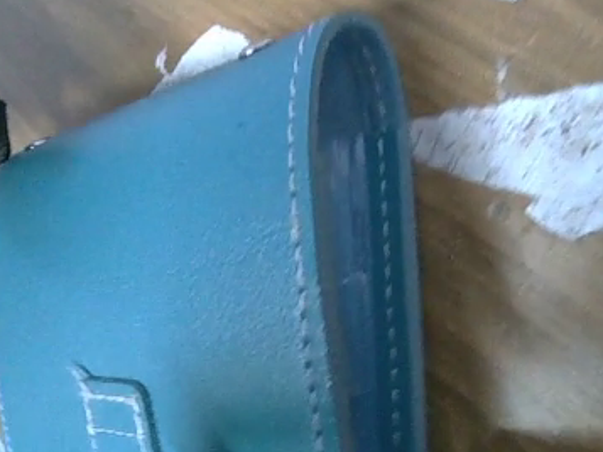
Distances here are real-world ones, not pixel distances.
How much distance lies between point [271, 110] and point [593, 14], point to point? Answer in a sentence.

The Euclidean distance from point [271, 110] to point [593, 14] measures 39 mm.

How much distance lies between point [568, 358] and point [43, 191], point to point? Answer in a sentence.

The Euclidean distance from point [568, 358] to point [43, 191] measures 98 mm.

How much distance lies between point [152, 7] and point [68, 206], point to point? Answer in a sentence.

The Euclidean distance from point [152, 7] to point [68, 206] measures 44 mm.

